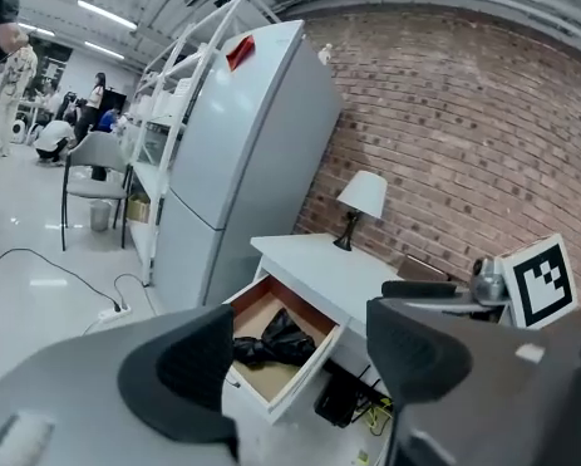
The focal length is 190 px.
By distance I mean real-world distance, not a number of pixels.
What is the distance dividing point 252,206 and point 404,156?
78.7 centimetres

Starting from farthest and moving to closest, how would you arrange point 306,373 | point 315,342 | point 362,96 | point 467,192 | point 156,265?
point 156,265 > point 362,96 > point 467,192 > point 315,342 > point 306,373

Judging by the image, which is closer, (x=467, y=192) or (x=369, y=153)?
(x=467, y=192)

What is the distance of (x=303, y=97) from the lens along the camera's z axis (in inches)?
26.16

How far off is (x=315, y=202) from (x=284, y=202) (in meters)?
0.26

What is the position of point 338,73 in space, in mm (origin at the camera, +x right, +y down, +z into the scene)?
(303, -1067, 991)

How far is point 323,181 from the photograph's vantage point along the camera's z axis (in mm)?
1077

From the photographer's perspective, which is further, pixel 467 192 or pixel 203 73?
pixel 203 73

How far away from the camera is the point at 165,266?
96.0 centimetres

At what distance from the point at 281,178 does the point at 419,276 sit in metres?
0.74

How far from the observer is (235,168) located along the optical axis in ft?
2.00

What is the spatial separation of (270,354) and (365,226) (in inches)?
29.33

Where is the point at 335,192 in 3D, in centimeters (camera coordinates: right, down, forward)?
(25.5, -22.7, 103.7)

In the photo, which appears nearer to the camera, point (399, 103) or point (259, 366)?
point (259, 366)

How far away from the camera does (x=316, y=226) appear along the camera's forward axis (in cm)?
110.9

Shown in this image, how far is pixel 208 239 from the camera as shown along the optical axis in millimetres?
696

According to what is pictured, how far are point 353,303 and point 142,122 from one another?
2.09 m

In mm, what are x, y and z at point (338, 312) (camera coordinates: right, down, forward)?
(119, 205, 464)

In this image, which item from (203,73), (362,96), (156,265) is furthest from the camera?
(156,265)

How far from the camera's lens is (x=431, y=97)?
69.9cm

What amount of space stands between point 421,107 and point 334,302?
105.7 cm

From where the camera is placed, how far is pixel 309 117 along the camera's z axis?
75.7 centimetres

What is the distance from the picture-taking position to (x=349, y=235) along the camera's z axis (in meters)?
0.86
